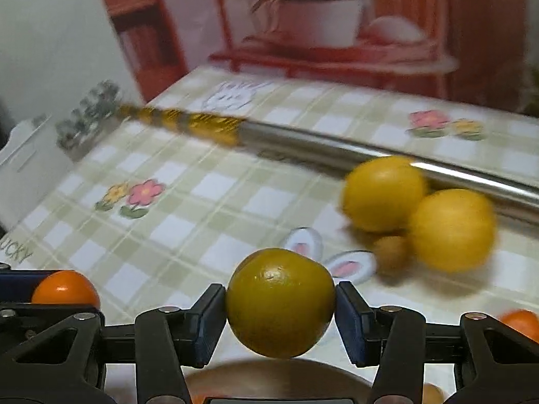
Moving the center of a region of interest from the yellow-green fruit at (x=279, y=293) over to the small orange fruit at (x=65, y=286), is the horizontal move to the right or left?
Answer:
left
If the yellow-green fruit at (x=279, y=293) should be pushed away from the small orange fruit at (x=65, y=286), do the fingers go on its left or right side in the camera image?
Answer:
left
